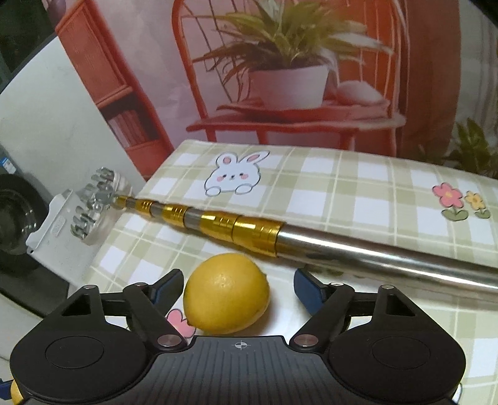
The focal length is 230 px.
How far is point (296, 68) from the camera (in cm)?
33.5
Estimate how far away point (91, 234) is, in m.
0.331
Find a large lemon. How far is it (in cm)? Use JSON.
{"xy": [227, 291], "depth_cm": 14.2}
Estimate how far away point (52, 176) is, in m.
0.926
